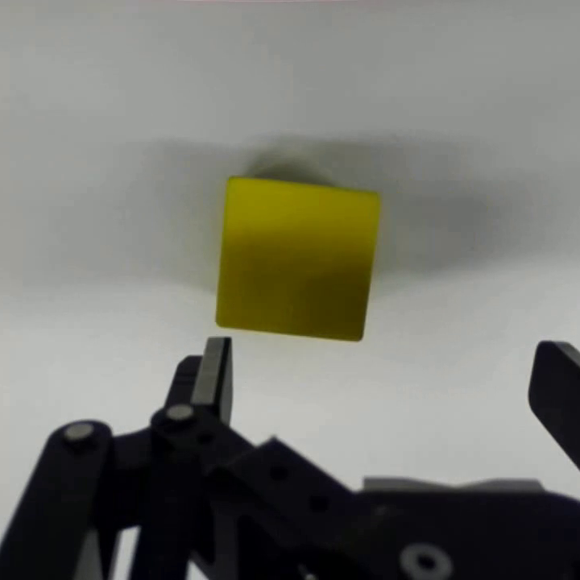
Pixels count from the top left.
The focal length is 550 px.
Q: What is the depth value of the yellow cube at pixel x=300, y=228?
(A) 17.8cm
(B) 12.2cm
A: (A) 17.8cm
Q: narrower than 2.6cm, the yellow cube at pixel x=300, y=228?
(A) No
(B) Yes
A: (A) No
